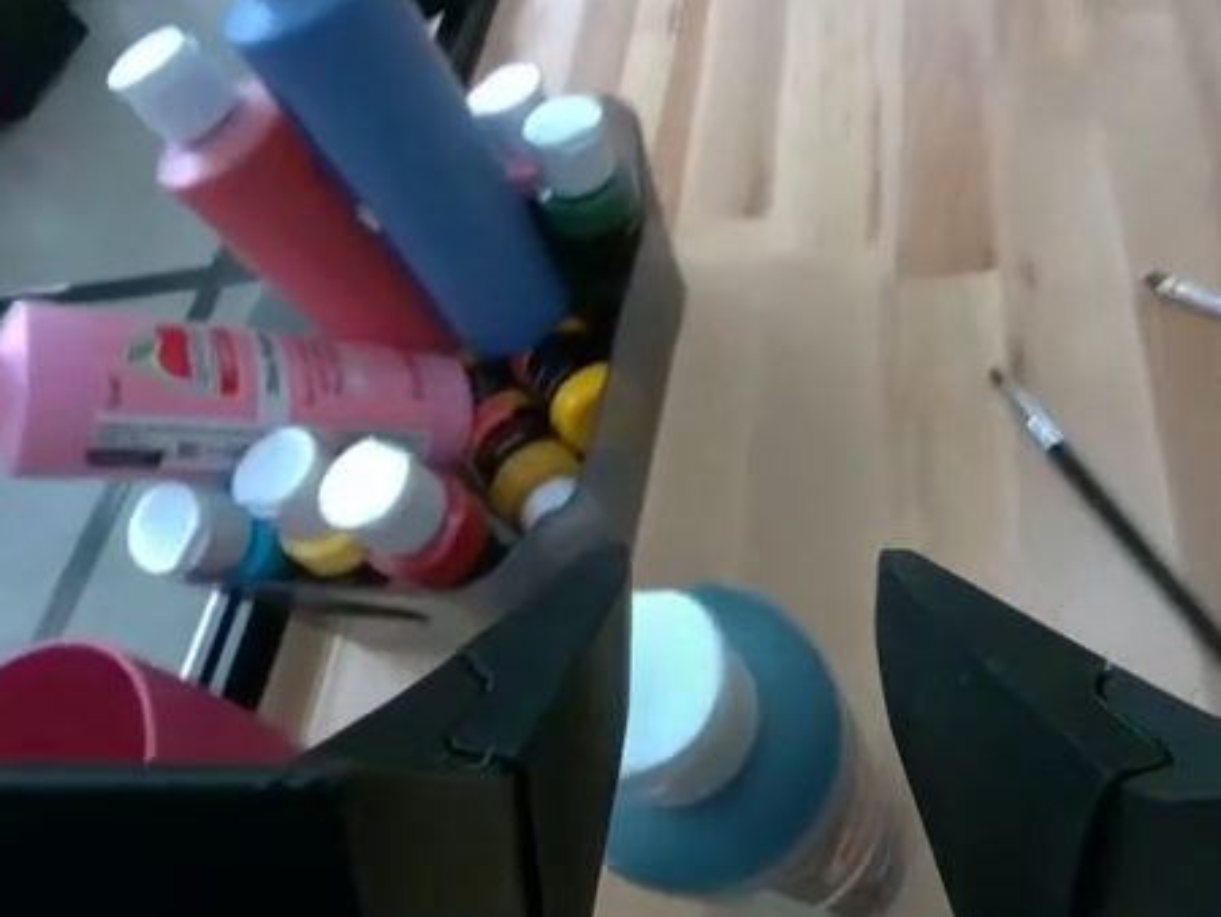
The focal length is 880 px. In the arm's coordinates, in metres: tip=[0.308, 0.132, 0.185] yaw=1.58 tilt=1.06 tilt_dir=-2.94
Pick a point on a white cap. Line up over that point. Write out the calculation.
White cap: at (693, 690)
Spot straight below the gripper: (822, 708)
Gap right in the picture ≈ -0.012 m
Gap up in the picture ≈ -0.006 m (as if seen from straight overhead; perspective puts the point's pixel above the landing spot)
Picture right, in the arm's axes = (cos(yaw), sin(yaw)) = (cos(1.58), sin(1.58)) = (-0.009, 1.000)
Picture up, in the arm's axes = (-sin(yaw), cos(yaw)) = (-1.000, -0.009)
Move = gap right × picture right + gap up × picture up = -0.012 × (-0.009, 1.000) + (-0.006) × (-1.000, -0.009) = (0.006, -0.012) m
Goal = tip + move = (0.308, 0.132) + (0.006, -0.012) = (0.314, 0.120) m
Distance to move = √(0.006² + (-0.012)²) = 0.013 m
Lined up before moving (within 0.02 m)? 0.013 < 0.02, so yes
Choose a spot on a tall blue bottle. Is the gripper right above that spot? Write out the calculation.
Tall blue bottle: at (326, 25)
Spot straight below the gripper: (822, 708)
Gap right in the picture ≈ -0.099 m
Gap up in the picture ≈ 0.177 m
Picture right, in the arm's axes = (cos(yaw), sin(yaw)) = (cos(1.58), sin(1.58)) = (-0.009, 1.000)
Picture up, in the arm's axes = (-sin(yaw), cos(yaw)) = (-1.000, -0.009)
Move = gap right × picture right + gap up × picture up = -0.099 × (-0.009, 1.000) + 0.177 × (-1.000, -0.009) = (-0.176, -0.101) m
Goal = tip + move = (0.308, 0.132) + (-0.176, -0.101) = (0.132, 0.031) m
Distance to move = √((-0.176)² + (-0.101)²) = 0.203 m
Lined up (within 0.02 m)? 0.203 ≥ 0.02, so no
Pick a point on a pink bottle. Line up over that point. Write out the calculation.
Pink bottle: at (242, 172)
Spot straight below the gripper: (822, 708)
Gap right in the picture ≈ -0.150 m
Gap up in the picture ≈ 0.176 m
Picture right, in the arm's axes = (cos(yaw), sin(yaw)) = (cos(1.58), sin(1.58)) = (-0.009, 1.000)
Picture up, in the arm's axes = (-sin(yaw), cos(yaw)) = (-1.000, -0.009)
Move = gap right × picture right + gap up × picture up = -0.150 × (-0.009, 1.000) + 0.176 × (-1.000, -0.009) = (-0.175, -0.152) m
Goal = tip + move = (0.308, 0.132) + (-0.175, -0.152) = (0.133, -0.020) m
Distance to move = √((-0.175)² + (-0.152)²) = 0.232 m
Lined up before moving (within 0.02 m)? 0.232 ≥ 0.02, so no
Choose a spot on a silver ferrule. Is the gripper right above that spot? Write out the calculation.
Silver ferrule: at (1032, 413)
Spot straight below the gripper: (822, 708)
Gap right in the picture ≈ 0.061 m
Gap up in the picture ≈ 0.140 m
Picture right, in the arm's axes = (cos(yaw), sin(yaw)) = (cos(1.58), sin(1.58)) = (-0.009, 1.000)
Picture up, in the arm's axes = (-sin(yaw), cos(yaw)) = (-1.000, -0.009)
Move = gap right × picture right + gap up × picture up = 0.061 × (-0.009, 1.000) + 0.140 × (-1.000, -0.009) = (-0.141, 0.060) m
Goal = tip + move = (0.308, 0.132) + (-0.141, 0.060) = (0.167, 0.192) m
Distance to move = √((-0.141)² + 0.060²) = 0.153 m
Lined up (within 0.02 m)? 0.153 ≥ 0.02, so no
